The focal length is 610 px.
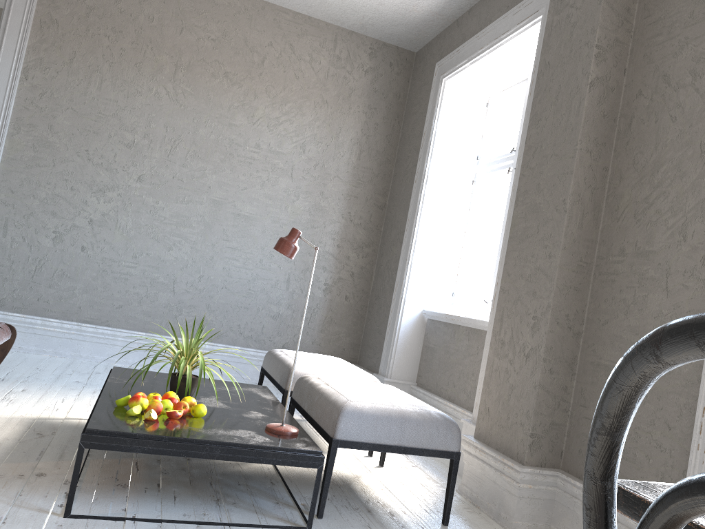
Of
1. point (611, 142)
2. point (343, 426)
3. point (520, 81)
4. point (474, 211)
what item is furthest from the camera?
point (474, 211)

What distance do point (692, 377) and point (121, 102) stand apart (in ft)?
15.0

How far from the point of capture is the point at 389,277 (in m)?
5.32

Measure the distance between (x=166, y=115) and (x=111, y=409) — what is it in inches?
132

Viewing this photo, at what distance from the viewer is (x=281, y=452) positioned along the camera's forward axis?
2250 mm

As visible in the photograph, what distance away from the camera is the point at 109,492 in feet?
7.51

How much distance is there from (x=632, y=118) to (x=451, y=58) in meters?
2.39

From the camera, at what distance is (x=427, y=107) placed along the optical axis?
17.3 feet

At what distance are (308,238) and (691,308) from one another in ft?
12.1

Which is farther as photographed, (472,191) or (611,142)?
(472,191)

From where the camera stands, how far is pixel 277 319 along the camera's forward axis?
540cm

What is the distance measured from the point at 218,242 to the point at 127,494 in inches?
124

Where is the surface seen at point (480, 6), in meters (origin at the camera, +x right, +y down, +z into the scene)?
(0.78, -1.96, 4.63)

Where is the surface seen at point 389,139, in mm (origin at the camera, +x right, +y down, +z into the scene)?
(99, -1178, 5751)

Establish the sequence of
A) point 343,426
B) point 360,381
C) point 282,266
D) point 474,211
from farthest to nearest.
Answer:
point 282,266, point 474,211, point 360,381, point 343,426

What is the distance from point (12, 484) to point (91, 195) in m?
3.17

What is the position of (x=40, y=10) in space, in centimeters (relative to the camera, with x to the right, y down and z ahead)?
(-264, -198, 476)

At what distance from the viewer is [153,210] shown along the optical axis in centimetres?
505

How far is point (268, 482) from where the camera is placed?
2.74m

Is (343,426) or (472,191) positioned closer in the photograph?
(343,426)

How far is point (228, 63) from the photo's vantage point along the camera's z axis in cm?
525

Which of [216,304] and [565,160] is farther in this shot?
[216,304]

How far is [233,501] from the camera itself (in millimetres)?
2436
